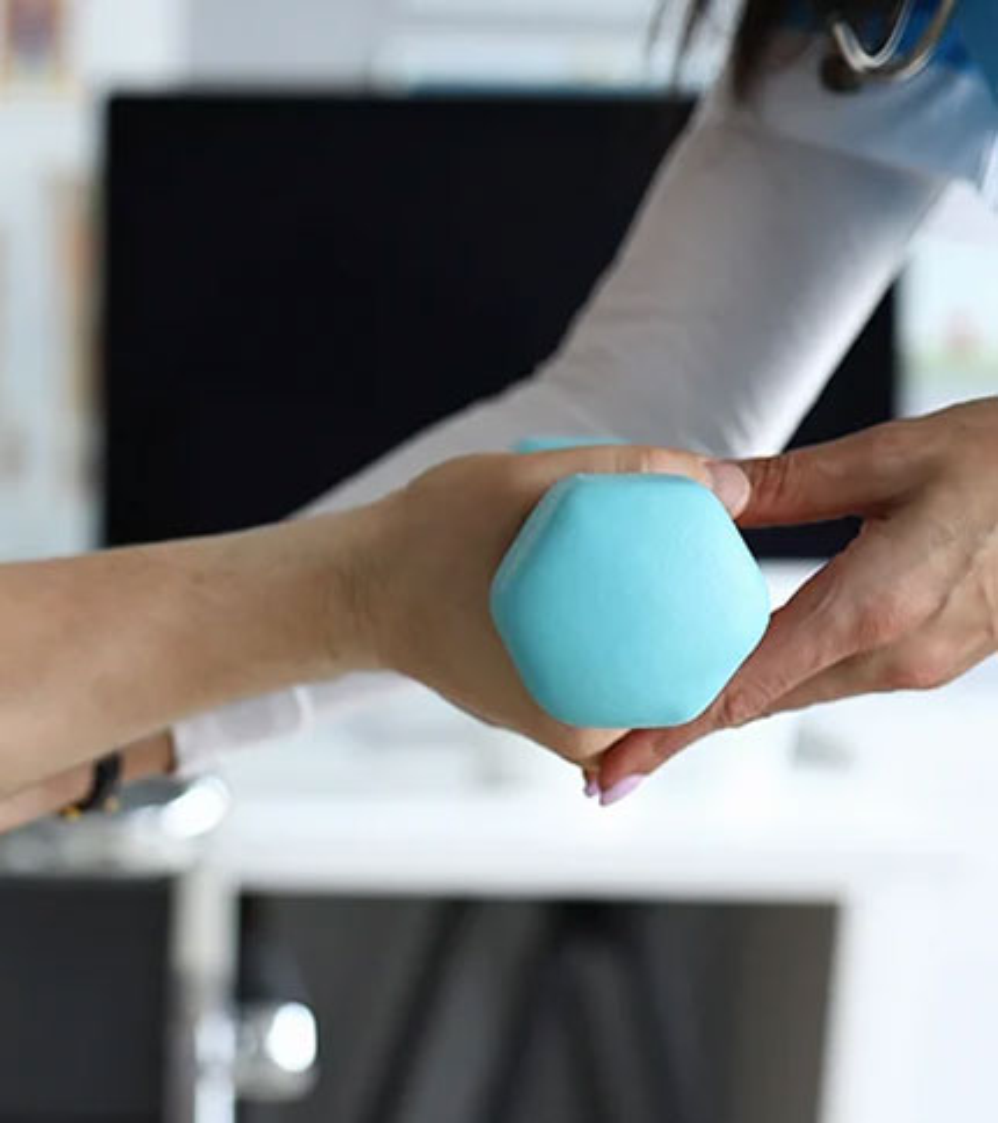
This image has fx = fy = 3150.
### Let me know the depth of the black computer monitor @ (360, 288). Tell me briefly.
About 2.12 m from the camera.

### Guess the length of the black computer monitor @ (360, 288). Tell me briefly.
Maybe 0.53 m.

